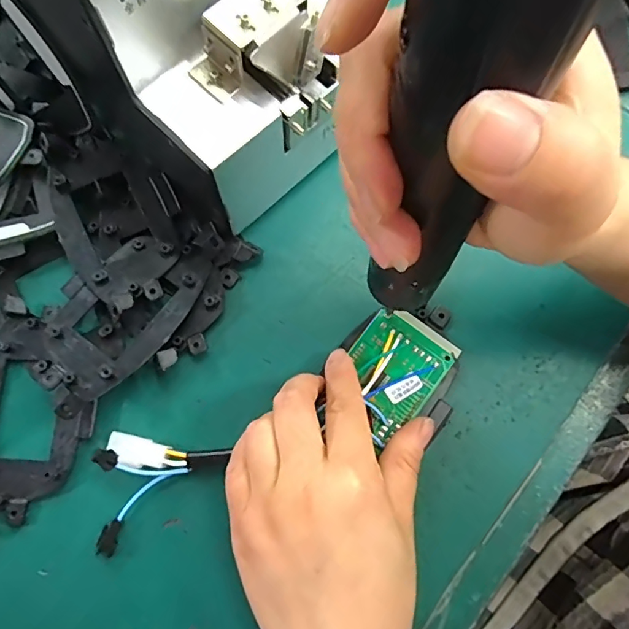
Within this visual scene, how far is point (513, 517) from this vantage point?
0.26 metres

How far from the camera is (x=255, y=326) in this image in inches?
11.23

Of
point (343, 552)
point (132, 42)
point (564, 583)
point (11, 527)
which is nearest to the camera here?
point (343, 552)

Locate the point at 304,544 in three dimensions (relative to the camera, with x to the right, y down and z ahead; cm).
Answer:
(-0.4, 9.4, 19.9)

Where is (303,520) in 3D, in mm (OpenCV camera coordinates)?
(-5, 86, 202)

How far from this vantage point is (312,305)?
0.947 feet

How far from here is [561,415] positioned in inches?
10.85

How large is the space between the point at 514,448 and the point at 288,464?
0.14m

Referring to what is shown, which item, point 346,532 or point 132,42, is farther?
point 132,42

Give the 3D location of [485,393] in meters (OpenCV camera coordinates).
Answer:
(0.096, 0.044, 0.277)

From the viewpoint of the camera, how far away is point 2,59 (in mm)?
311

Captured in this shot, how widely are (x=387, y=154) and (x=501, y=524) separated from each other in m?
0.21

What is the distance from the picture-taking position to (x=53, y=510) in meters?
0.26

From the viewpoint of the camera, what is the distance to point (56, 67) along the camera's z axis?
274 millimetres

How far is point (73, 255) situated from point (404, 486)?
223 mm

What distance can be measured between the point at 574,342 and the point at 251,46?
234 mm

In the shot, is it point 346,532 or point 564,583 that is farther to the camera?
point 564,583

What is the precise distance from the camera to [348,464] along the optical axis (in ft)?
0.68

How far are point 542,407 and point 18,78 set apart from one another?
0.39 meters

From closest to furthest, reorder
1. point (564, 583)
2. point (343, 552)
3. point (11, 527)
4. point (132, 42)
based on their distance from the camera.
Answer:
point (343, 552) → point (132, 42) → point (11, 527) → point (564, 583)

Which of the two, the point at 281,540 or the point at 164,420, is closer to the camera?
the point at 281,540

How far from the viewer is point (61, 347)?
26.5cm

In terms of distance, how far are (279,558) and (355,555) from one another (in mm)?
33
